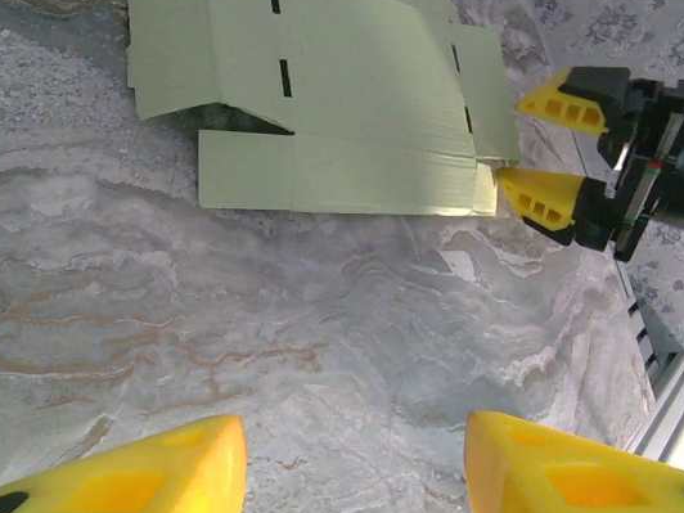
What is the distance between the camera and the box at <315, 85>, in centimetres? 26 cm
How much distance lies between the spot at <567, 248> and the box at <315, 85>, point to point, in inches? 11 in
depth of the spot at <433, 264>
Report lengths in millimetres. 317 mm
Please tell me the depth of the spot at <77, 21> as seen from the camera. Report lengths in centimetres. 21 cm
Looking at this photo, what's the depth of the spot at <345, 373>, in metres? 0.26 m
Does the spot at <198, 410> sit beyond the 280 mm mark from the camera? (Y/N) N
